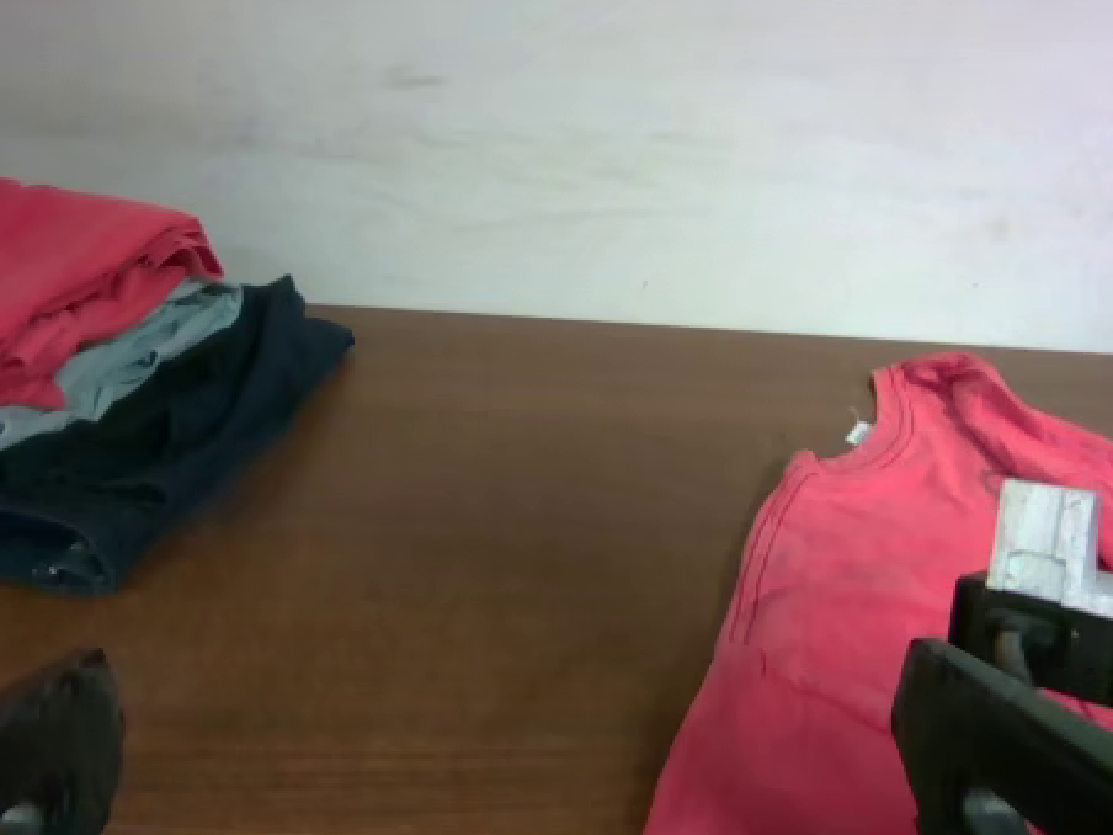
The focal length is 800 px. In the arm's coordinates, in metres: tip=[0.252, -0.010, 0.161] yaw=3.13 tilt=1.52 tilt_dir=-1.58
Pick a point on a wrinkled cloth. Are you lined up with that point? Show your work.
Wrinkled cloth: pixel (50, 525)
Where the gripper would land if lowered straight down: below the picture
Gap right in the picture ≈ -0.187 m
Gap up in the picture ≈ 0.203 m
Picture right, in the arm's axes = (cos(yaw), sin(yaw)) = (cos(3.13), sin(3.13)) = (-1.000, 0.012)
Picture up, in the arm's axes = (-sin(yaw), cos(yaw)) = (-0.012, -1.000)
Move = gap right · picture right + gap up · picture up = -0.187 · (-1.000, 0.012) + 0.203 · (-0.012, -1.000) = (0.185, -0.205) m
Goal = tip + move = (0.252, -0.010) + (0.185, -0.205) = (0.437, -0.215) m
Length of the move = √(0.185² + (-0.205)²) = 0.276 m
Lined up (within 0.02 m)? 0.276 ≥ 0.02, so no
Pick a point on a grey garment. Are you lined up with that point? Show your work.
Grey garment: pixel (109, 368)
Where the gripper would land if lowered straight down: below the picture
Gap right in the picture ≈ -0.195 m
Gap up in the picture ≈ 0.290 m
Picture right, in the arm's axes = (cos(yaw), sin(yaw)) = (cos(3.13), sin(3.13)) = (-1.000, 0.012)
Picture up, in the arm's axes = (-sin(yaw), cos(yaw)) = (-0.012, -1.000)
Move = gap right · picture right + gap up · picture up = -0.195 · (-1.000, 0.012) + 0.290 · (-0.012, -1.000) = (0.192, -0.292) m
Goal = tip + move = (0.252, -0.010) + (0.192, -0.292) = (0.444, -0.302) m
Length of the move = √(0.192² + (-0.292)²) = 0.349 m
Lined up (within 0.02 m)? 0.349 ≥ 0.02, so no
